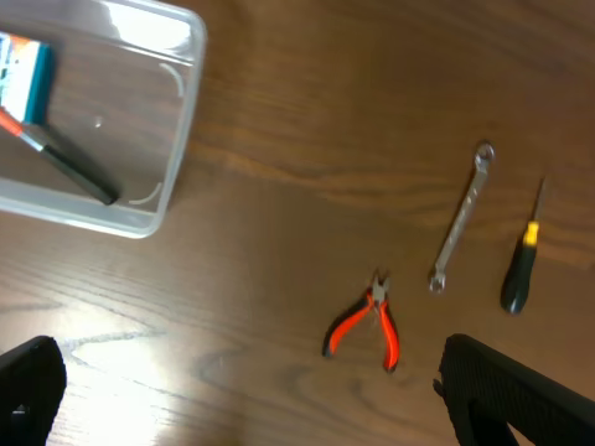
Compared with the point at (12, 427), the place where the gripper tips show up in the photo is higher.
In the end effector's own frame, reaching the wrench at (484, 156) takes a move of 10.0 in to the right, 1.7 in down and 13.7 in forward.
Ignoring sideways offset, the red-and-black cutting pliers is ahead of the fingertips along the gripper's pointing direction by 11.2 in.
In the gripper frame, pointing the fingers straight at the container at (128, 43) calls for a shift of 4.7 in to the left and 2.6 in up.
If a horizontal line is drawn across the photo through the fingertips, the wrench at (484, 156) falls above it.
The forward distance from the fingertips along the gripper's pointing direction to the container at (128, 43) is 14.6 in.
